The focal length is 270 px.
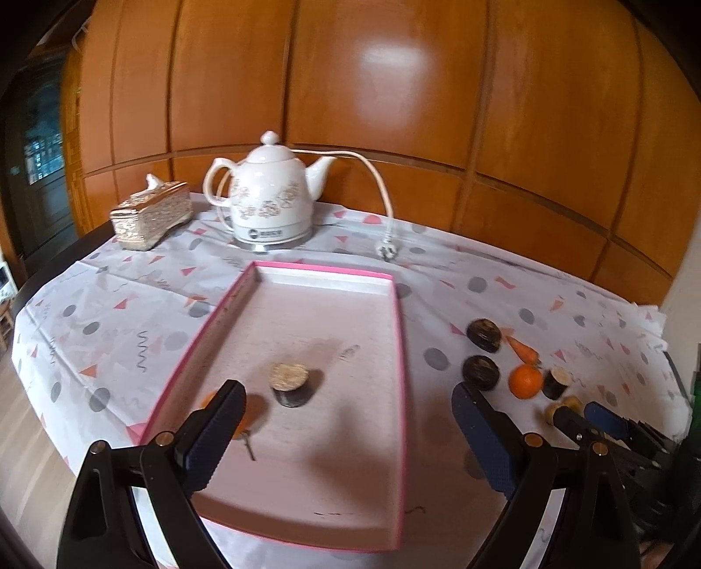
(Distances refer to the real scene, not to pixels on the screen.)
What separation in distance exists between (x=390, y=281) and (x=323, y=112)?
38.3 centimetres

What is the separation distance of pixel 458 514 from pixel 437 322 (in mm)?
226

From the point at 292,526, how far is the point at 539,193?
62.8 cm

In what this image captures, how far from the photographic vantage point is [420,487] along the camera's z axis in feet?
0.54

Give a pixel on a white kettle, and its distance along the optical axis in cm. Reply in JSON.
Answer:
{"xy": [267, 206], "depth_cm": 38.8}

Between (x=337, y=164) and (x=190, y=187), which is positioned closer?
(x=337, y=164)

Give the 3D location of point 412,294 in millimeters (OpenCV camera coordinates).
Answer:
(87, -14, 356)

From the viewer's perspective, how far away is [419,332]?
0.30 meters

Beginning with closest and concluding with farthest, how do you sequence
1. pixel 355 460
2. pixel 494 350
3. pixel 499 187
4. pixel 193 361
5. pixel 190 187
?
pixel 355 460 < pixel 193 361 < pixel 494 350 < pixel 499 187 < pixel 190 187

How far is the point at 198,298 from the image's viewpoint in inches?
12.64

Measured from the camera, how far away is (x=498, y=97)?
0.33 metres

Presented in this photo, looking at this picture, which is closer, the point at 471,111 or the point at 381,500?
the point at 381,500

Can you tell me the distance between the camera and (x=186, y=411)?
7.57 inches

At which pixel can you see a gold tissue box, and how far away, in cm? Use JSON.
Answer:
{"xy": [151, 215], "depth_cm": 41.2}

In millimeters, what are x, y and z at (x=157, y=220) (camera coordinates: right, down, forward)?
(-392, -173, 431)

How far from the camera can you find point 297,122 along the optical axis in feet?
1.50

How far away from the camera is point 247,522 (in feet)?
0.43

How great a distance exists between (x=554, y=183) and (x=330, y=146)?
0.47m

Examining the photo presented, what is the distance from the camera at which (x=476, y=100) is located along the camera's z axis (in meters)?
0.34

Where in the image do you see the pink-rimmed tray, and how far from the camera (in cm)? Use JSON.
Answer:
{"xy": [397, 350], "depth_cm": 24.0}
